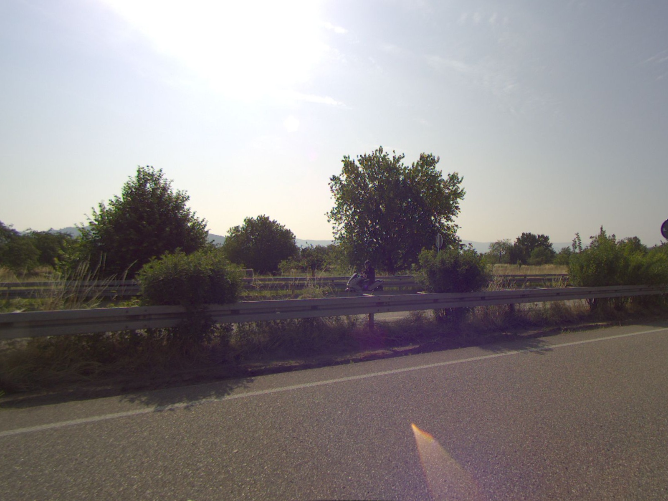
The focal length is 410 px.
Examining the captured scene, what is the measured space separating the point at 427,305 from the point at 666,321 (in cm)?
606

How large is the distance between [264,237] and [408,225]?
36115mm

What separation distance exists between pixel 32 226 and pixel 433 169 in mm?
64278

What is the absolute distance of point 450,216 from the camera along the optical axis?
106ft

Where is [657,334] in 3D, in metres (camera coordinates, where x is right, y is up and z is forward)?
(6.25, -1.56, 7.61)

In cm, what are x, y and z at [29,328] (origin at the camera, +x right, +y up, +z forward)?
(-362, -89, 509)

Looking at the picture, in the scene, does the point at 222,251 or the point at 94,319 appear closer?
the point at 94,319

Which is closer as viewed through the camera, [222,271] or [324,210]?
[222,271]

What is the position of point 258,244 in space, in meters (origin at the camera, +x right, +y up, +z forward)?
(-11.47, 0.95, 63.73)

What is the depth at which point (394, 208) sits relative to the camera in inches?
1167

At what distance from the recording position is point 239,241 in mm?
64604

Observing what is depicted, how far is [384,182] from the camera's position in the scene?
34181mm

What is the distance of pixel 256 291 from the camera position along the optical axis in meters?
6.95

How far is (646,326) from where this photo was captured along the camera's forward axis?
8523 millimetres

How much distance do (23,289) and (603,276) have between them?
17.8 m

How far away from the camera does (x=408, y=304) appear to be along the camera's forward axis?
25.4 ft

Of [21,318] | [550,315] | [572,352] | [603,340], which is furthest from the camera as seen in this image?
[550,315]

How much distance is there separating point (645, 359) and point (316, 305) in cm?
500

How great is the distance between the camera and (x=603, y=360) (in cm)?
574

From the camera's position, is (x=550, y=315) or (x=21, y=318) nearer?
(x=21, y=318)

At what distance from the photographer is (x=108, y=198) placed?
1717cm

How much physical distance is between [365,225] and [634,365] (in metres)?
26.6

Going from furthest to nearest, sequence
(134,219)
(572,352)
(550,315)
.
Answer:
1. (134,219)
2. (550,315)
3. (572,352)
